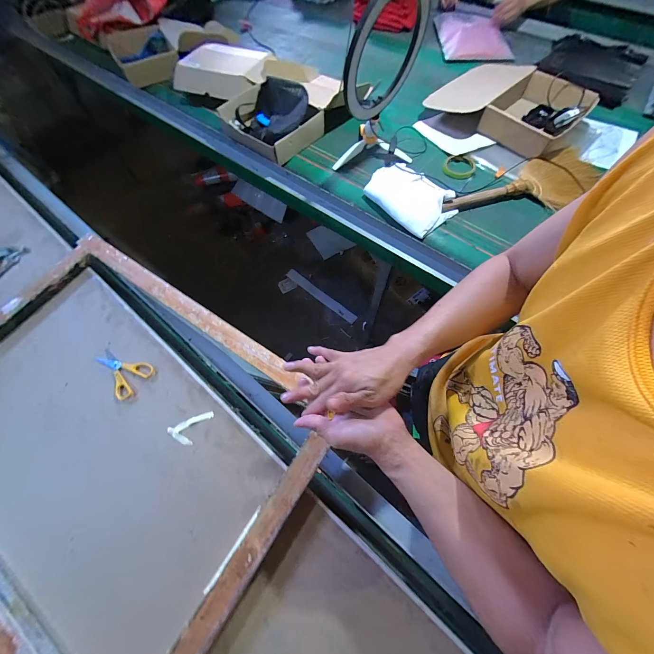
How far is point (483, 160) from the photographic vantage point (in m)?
0.810

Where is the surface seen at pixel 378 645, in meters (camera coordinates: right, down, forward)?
(0.071, 0.437, 0.381)

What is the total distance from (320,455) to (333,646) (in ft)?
0.793

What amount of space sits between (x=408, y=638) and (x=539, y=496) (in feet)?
1.175

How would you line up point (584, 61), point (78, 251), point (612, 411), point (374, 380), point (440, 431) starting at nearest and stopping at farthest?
point (612, 411) → point (374, 380) → point (440, 431) → point (78, 251) → point (584, 61)

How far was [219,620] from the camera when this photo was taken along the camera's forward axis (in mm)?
372

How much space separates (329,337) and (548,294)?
1.265 metres

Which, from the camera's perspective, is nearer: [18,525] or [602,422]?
[602,422]

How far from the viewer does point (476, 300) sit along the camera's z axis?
38.1 centimetres

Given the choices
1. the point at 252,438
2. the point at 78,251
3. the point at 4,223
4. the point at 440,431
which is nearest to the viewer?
the point at 440,431

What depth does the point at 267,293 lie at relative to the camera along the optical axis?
1622 millimetres

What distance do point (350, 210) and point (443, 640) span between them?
33.12 inches

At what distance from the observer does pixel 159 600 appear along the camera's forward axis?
1.309 ft

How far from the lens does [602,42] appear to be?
3.411 feet

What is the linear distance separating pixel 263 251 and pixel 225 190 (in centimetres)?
43.0

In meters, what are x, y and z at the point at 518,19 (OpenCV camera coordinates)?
(0.773, -1.239, 1.118)

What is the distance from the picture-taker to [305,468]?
441 millimetres

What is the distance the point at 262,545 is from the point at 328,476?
13.7 cm

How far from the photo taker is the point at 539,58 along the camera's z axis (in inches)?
41.88

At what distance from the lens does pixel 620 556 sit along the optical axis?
0.501ft

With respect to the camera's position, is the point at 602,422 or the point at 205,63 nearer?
the point at 602,422

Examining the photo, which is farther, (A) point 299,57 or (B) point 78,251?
(A) point 299,57

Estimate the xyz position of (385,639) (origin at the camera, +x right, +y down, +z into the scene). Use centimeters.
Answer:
(8.0, 43.2, 38.3)
